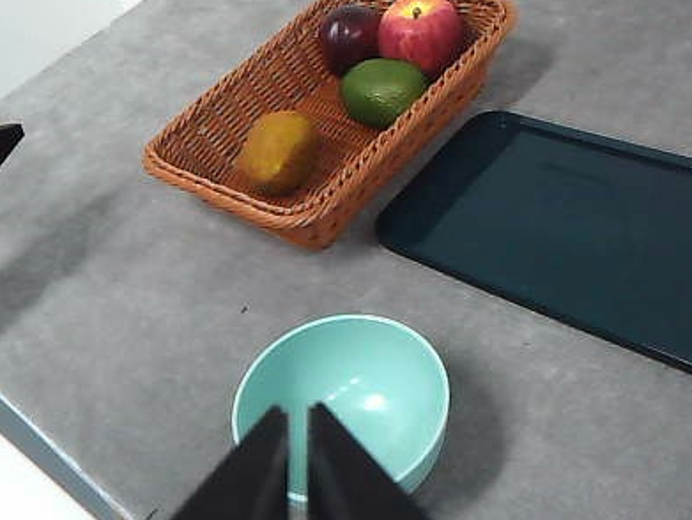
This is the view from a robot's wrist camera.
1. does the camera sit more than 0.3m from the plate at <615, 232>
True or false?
true
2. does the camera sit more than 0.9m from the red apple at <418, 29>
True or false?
false
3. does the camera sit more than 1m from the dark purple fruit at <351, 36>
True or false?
false
